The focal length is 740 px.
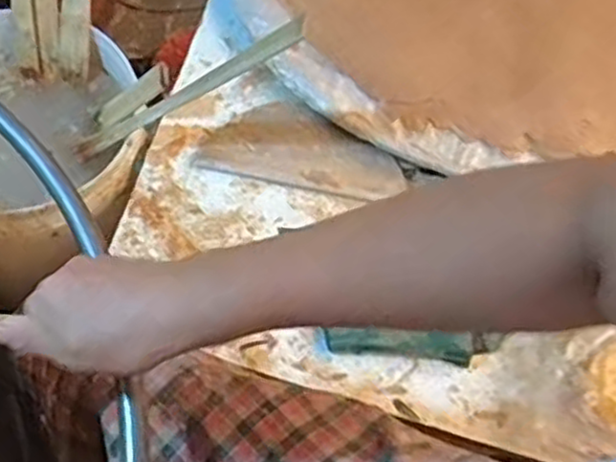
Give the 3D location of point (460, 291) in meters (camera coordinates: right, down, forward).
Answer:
(0.070, 0.028, 0.386)

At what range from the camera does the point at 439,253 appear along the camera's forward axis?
387mm

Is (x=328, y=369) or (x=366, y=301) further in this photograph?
(x=328, y=369)

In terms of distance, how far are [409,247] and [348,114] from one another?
1.351ft

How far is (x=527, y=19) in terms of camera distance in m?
0.869

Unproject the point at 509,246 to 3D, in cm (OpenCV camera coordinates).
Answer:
(8.9, 0.5, 37.2)

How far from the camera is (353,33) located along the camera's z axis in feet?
2.686

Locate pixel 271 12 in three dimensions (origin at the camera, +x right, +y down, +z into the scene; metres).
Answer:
(-0.042, -0.246, 0.823)

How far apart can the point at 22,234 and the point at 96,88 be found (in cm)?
22.2

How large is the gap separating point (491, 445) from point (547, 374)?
0.255 ft

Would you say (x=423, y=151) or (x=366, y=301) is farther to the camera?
(x=423, y=151)

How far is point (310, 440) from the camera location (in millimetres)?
561

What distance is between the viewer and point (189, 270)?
0.405m

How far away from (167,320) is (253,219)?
35.5 cm

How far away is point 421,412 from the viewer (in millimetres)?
681

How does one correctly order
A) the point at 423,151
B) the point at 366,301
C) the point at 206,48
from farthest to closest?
the point at 206,48
the point at 423,151
the point at 366,301

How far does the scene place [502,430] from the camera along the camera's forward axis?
685 mm

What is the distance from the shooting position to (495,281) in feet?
1.242

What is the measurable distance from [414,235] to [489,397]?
0.352 meters

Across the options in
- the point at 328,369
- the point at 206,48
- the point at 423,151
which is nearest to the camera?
the point at 328,369

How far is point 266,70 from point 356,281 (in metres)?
0.473

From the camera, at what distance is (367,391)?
0.680 metres
